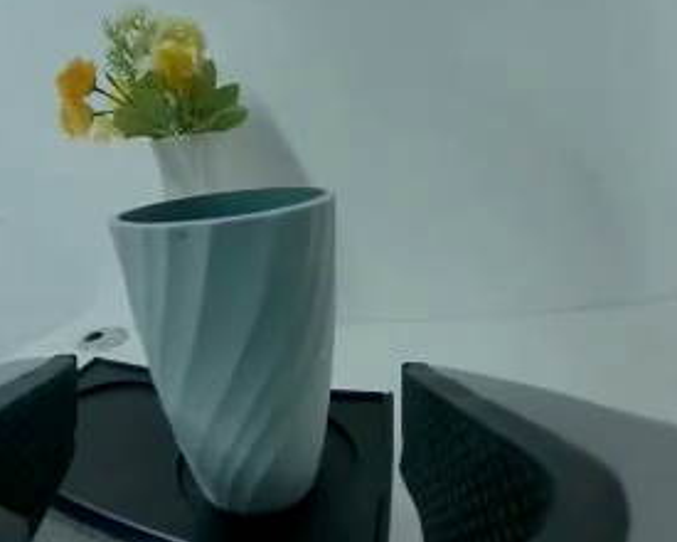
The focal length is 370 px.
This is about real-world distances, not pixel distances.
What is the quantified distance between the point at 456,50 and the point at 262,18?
0.219 metres

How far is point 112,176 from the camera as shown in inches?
17.13

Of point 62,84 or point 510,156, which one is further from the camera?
point 510,156

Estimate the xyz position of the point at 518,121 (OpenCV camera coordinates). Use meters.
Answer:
(0.195, -0.144, 0.370)

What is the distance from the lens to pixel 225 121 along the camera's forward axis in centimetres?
30.7

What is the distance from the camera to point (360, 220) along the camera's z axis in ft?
1.390

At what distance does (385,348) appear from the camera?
42.3 cm

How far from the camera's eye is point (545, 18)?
12.91 inches

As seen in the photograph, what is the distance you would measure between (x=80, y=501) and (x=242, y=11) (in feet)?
1.512

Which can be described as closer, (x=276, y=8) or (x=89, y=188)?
(x=276, y=8)

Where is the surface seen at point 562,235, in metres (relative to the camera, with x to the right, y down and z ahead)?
(0.246, -0.028, 0.403)

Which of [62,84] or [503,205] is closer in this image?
[62,84]

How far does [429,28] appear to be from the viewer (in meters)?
0.344

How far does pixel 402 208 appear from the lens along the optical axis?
0.414 m

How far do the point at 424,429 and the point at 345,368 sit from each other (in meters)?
0.316

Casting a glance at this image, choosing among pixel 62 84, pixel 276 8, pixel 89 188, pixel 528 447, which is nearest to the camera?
pixel 528 447

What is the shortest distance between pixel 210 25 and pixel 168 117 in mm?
181

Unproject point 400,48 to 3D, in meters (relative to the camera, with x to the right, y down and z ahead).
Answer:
(0.076, -0.228, 0.354)

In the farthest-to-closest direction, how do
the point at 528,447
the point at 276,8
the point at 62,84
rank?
the point at 276,8
the point at 62,84
the point at 528,447

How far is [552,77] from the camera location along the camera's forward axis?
1.142 ft

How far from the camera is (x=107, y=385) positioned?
0.214 meters

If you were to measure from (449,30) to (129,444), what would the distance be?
1.451 feet

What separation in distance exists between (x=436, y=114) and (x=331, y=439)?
324 millimetres
